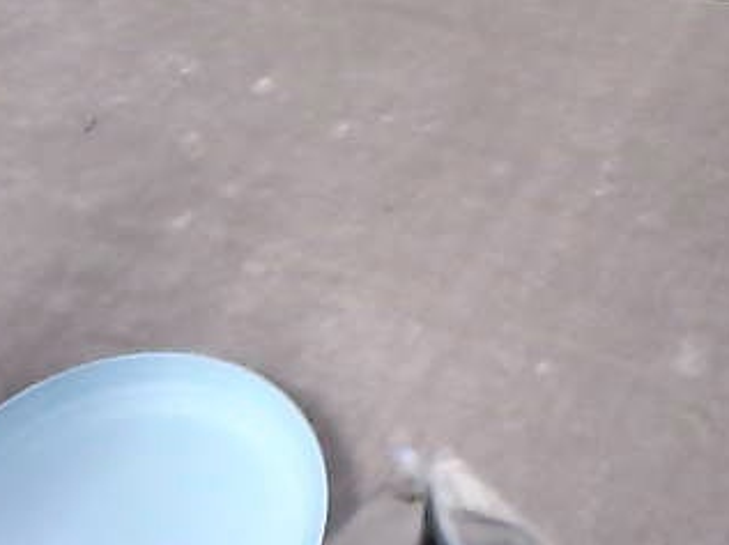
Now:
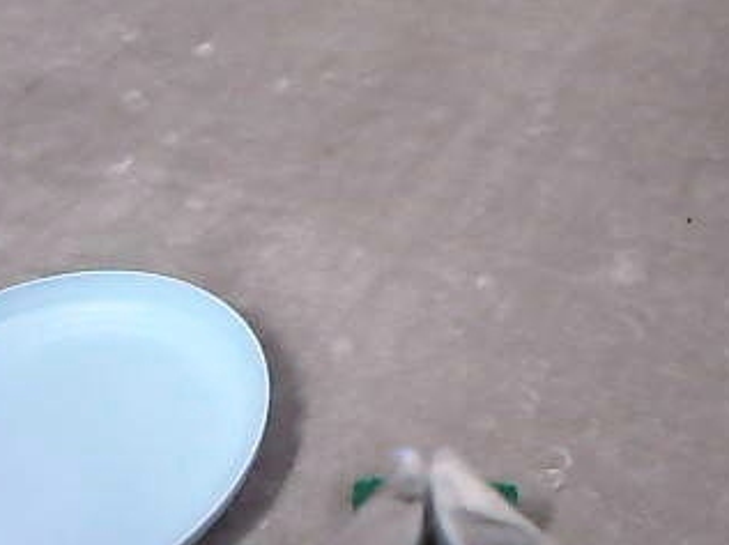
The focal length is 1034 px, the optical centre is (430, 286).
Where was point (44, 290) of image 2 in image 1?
[106, 368]
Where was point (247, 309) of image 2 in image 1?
[304, 392]
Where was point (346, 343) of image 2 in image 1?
[403, 434]
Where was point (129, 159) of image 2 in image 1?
[189, 213]
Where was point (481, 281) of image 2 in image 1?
[541, 368]
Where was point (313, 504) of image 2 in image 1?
out of view
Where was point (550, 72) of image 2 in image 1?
[617, 121]
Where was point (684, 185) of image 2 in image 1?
out of view
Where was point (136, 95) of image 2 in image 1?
[195, 138]
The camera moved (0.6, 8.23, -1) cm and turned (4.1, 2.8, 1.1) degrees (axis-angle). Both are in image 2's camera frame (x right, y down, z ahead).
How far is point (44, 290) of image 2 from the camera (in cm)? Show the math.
Match in image 1: (106, 368)
Lens distortion: small
With the camera's turn undone = (106, 368) rotated by (-4.1, -2.8, -1.1) degrees = (49, 452)
Disparity in y = 452 - 290 = 162 px
Pixels from centre = 452 - 286 = 166 px
Depth = (focal length · move down - pixels from centre · move ahead) / disparity = (1034 · 8.23 - 166 · (-1)) / 162 = (8509.82 - (-166)) / 162 = 8675.82 / 162 = 53.6 cm
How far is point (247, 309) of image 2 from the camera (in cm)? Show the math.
Match in image 1: (304, 392)
Lens distortion: small
With the camera's turn undone = (304, 392) rotated by (-4.1, -2.8, -1.1) degrees = (254, 471)
Disparity in y = 471 - 309 = 162 px
Pixels from centre = 471 - 286 = 185 px
Depth = (focal length · move down - pixels from centre · move ahead) / disparity = (1034 · 8.23 - 185 · (-1)) / 162 = (8509.82 - (-185)) / 162 = 8694.82 / 162 = 53.7 cm
